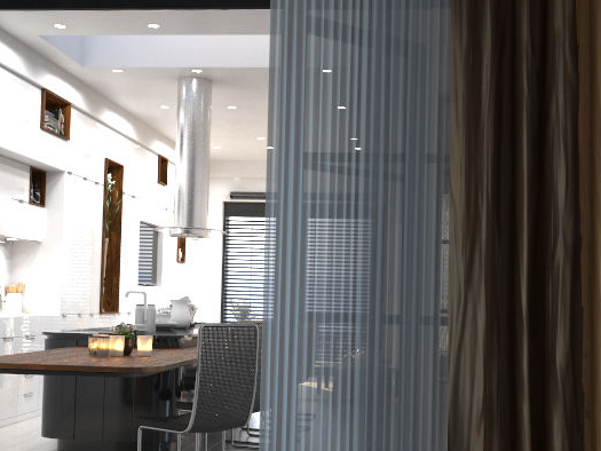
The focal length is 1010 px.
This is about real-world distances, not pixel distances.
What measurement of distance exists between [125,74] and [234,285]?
6.72m

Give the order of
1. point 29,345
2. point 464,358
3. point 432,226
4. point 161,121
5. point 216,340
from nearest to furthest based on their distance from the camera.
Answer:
1. point 464,358
2. point 432,226
3. point 216,340
4. point 29,345
5. point 161,121

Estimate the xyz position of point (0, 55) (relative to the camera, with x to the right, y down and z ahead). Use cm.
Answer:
(-249, -141, 852)

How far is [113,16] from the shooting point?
8.05m

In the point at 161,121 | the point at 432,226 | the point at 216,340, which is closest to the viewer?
the point at 432,226

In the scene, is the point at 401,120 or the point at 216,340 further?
the point at 216,340

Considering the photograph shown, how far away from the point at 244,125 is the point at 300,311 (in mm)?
10010

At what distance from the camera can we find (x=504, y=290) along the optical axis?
2.82 meters

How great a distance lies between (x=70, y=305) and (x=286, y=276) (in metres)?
7.82

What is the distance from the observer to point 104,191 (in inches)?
451

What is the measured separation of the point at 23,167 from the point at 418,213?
291 inches

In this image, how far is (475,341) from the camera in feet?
9.02

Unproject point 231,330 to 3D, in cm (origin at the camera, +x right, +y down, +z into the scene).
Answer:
(-39, 59, 573)

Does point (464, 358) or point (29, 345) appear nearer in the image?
point (464, 358)

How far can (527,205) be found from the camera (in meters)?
2.79

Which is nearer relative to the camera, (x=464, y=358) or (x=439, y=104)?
(x=464, y=358)

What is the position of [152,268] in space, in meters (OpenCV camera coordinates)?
(-2.02, 0.59, 13.87)

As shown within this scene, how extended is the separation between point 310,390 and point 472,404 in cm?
48

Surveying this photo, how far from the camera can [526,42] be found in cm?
283

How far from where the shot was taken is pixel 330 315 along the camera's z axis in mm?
2967

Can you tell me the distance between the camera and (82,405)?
7.13m

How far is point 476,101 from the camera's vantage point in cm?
283

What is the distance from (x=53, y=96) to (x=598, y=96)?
7.80 m
